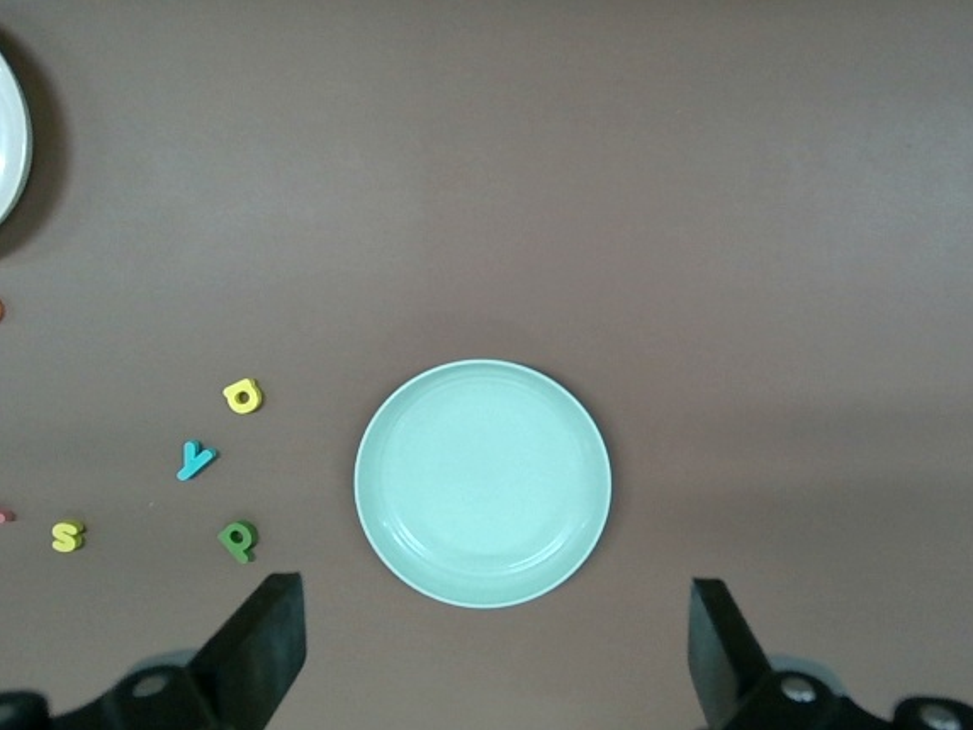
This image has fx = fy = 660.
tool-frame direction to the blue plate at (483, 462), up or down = down
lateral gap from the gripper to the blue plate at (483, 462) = left by 3.6 cm
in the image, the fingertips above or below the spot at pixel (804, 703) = above
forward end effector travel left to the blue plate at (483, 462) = 35.7 cm
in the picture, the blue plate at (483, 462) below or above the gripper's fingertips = above
